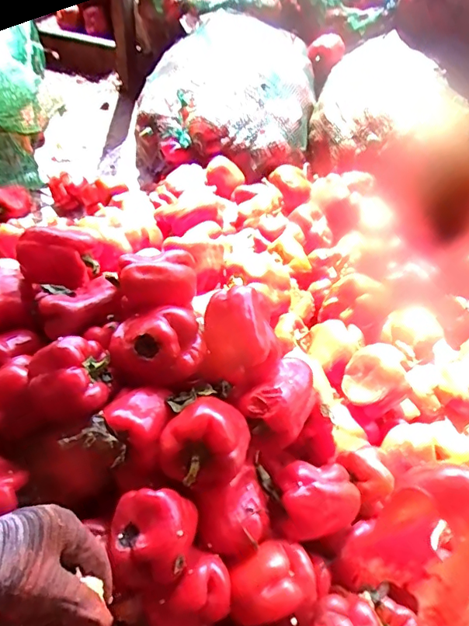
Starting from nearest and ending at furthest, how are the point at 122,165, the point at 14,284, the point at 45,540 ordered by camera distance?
the point at 45,540
the point at 14,284
the point at 122,165

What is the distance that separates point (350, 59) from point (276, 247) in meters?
0.754

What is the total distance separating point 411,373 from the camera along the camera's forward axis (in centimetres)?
82.2

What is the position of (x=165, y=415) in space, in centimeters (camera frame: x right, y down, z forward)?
(-7.9, 11.8, 57.2)

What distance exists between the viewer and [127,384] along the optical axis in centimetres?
60.3

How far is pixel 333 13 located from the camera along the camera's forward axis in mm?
1366

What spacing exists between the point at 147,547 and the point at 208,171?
814 millimetres

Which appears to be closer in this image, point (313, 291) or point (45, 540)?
point (45, 540)

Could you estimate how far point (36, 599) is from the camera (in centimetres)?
32.3

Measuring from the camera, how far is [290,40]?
135.1cm

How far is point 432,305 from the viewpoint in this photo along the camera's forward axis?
0.918 m

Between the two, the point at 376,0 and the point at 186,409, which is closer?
the point at 186,409

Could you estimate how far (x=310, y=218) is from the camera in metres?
0.964

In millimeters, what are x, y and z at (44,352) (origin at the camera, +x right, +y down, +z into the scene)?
(-222, 47, 589)

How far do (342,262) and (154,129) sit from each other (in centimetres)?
57.3

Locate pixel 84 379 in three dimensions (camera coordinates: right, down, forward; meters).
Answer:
(-0.171, 0.075, 0.570)

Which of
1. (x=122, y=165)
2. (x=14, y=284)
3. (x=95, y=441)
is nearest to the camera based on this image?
(x=95, y=441)

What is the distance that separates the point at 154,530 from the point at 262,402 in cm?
18.3

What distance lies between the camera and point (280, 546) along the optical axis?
1.808 ft

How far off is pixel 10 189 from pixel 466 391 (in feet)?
3.237

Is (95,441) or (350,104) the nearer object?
(95,441)

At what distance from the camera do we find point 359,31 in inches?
54.65

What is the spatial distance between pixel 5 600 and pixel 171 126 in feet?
3.297
